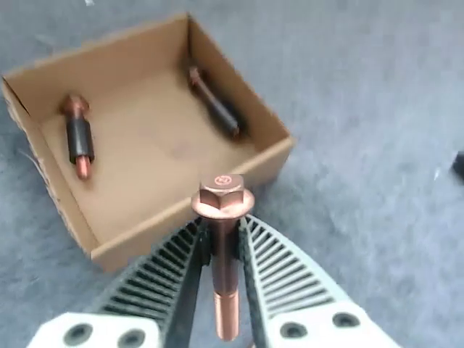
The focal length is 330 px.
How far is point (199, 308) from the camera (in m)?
0.224
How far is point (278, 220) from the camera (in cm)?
25.9
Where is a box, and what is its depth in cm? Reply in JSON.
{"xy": [156, 141], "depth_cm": 28.0}
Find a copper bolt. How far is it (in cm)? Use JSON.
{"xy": [222, 199], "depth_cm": 10.6}
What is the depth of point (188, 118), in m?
0.293
